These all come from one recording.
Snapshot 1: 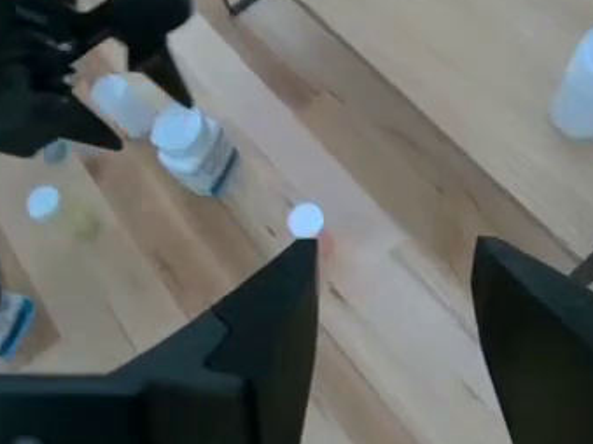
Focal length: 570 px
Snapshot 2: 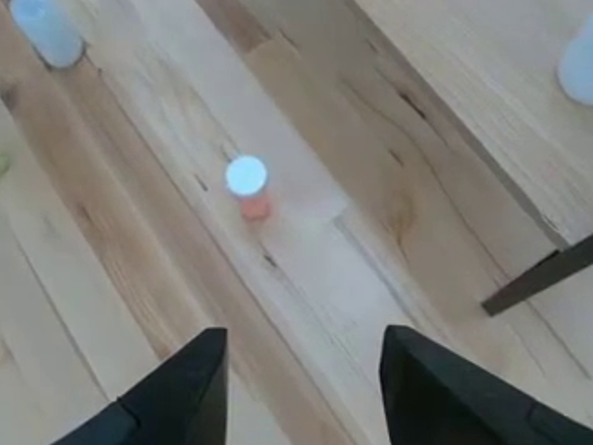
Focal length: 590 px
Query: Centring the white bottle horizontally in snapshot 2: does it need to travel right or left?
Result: Right.
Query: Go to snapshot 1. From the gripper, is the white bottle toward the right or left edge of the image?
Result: Left.
